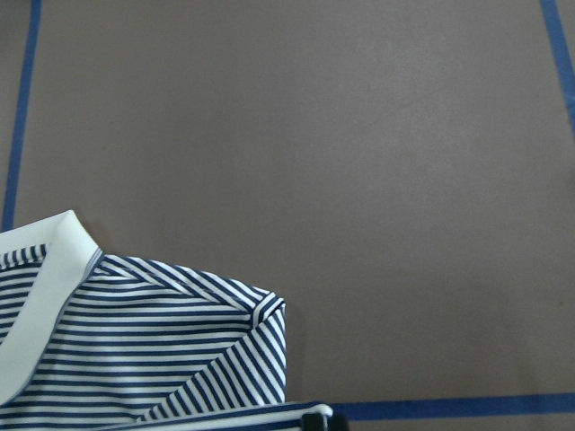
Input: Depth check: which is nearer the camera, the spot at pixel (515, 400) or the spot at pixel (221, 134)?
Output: spot at pixel (515, 400)
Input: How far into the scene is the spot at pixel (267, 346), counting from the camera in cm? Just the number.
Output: 24.6
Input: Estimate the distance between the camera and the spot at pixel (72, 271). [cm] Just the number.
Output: 27.5
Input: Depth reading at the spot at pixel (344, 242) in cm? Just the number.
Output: 26.5
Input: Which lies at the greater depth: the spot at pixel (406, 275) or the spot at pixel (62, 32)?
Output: spot at pixel (62, 32)
